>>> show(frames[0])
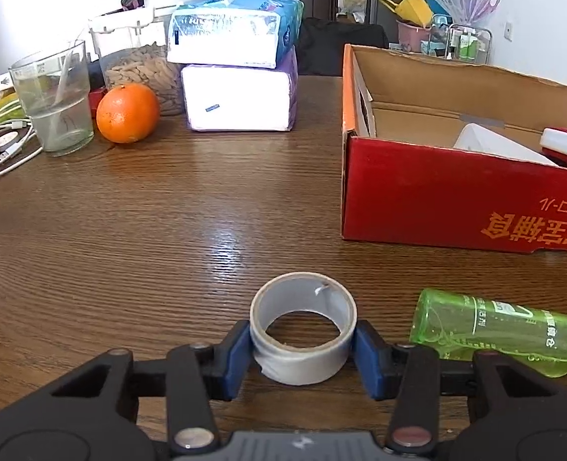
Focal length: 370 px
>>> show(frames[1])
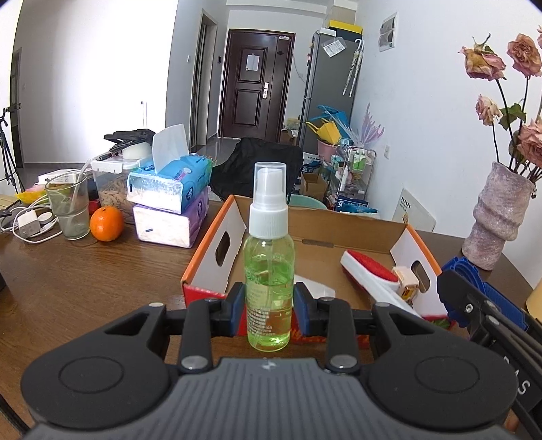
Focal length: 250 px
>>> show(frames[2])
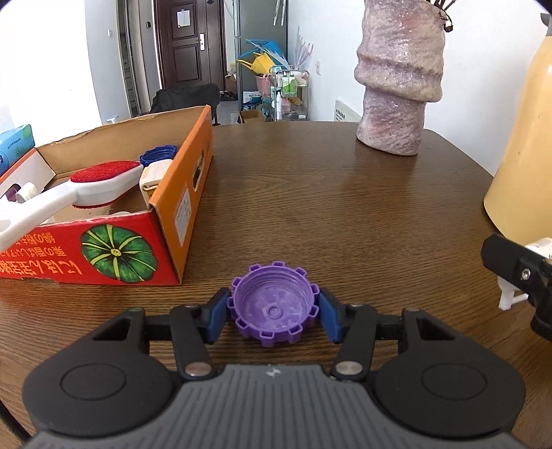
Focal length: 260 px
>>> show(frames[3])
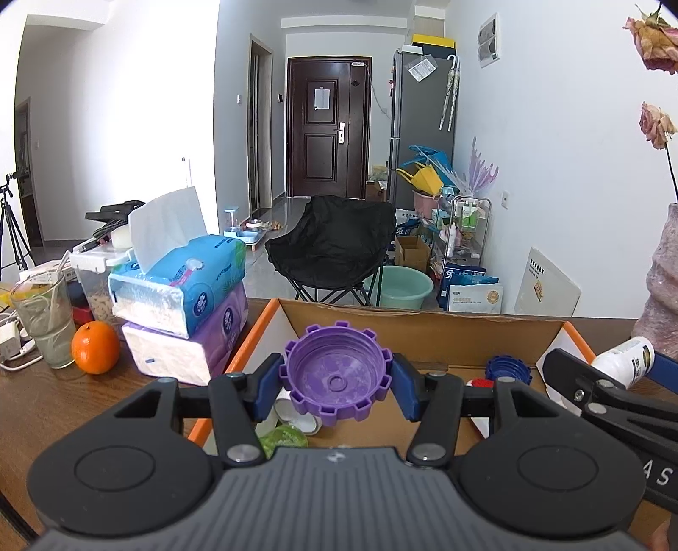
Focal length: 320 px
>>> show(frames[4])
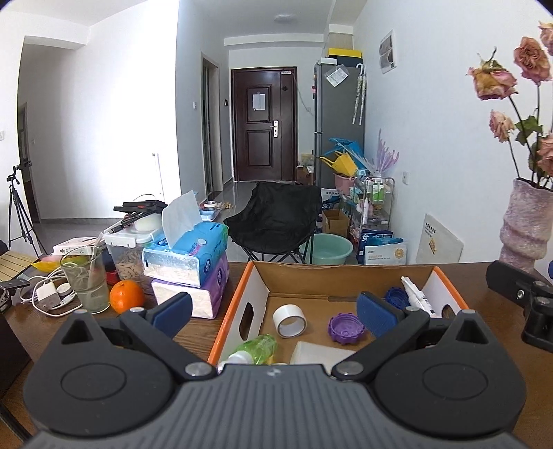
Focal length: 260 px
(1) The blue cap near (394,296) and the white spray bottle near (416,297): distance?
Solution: roughly 4.5cm
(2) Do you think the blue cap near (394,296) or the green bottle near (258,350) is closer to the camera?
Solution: the green bottle
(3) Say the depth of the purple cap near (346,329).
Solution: roughly 34.3cm
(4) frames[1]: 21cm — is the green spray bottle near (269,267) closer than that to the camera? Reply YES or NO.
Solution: YES
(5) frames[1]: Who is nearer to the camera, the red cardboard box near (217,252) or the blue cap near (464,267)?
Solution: the blue cap
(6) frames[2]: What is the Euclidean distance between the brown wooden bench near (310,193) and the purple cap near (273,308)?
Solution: roughly 14.8cm
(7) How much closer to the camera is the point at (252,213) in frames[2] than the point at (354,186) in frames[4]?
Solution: 192.4cm
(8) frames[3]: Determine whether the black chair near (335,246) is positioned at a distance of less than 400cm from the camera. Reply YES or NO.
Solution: YES
